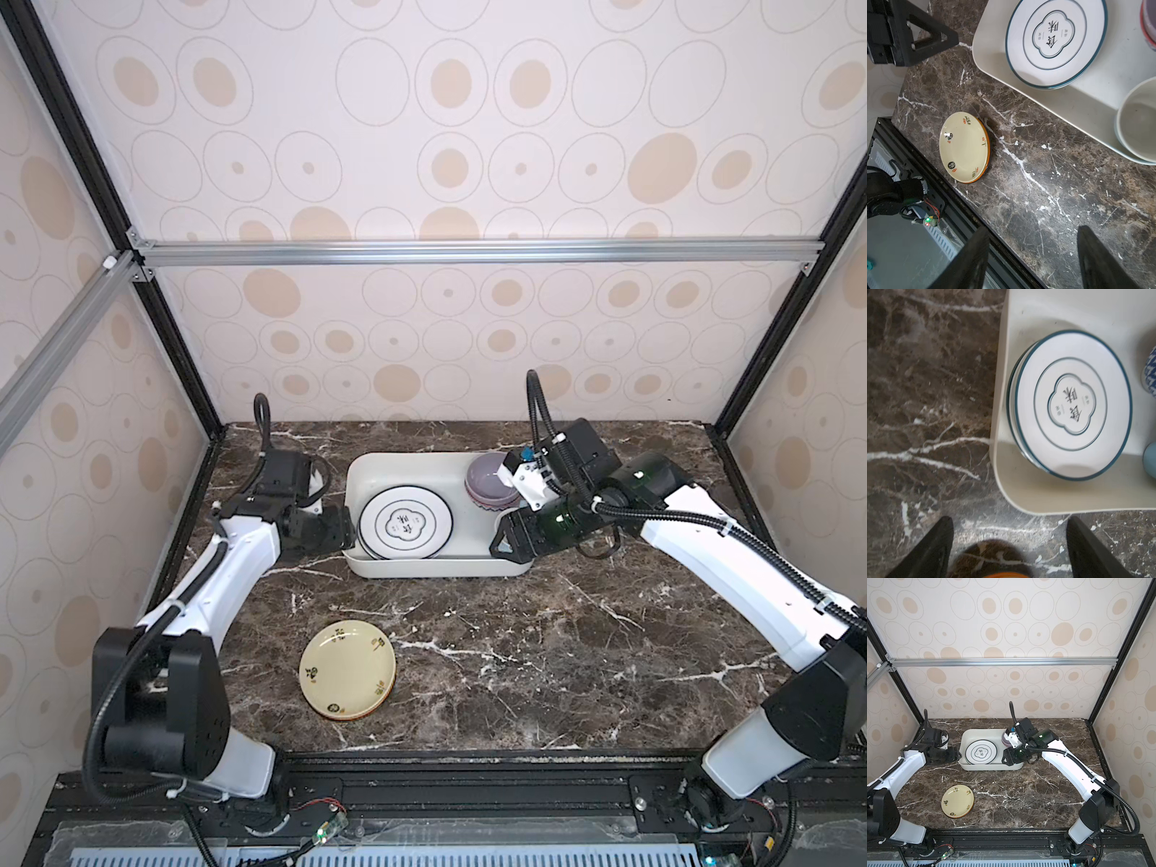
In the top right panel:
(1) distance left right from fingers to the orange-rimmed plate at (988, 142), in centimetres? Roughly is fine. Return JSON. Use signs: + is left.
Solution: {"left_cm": 9}
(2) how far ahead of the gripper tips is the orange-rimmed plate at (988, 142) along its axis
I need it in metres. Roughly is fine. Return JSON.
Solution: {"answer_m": 0.25}
